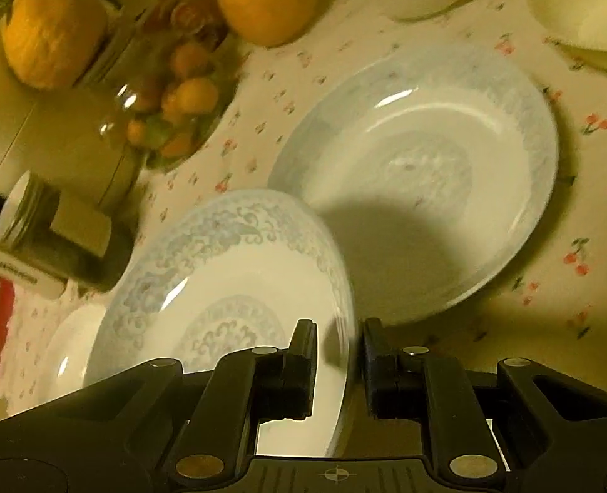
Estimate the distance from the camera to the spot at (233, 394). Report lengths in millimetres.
80

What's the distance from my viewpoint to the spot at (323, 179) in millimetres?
292

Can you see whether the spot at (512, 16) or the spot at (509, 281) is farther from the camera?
spot at (512, 16)

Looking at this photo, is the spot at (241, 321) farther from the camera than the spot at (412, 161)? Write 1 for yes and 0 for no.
0

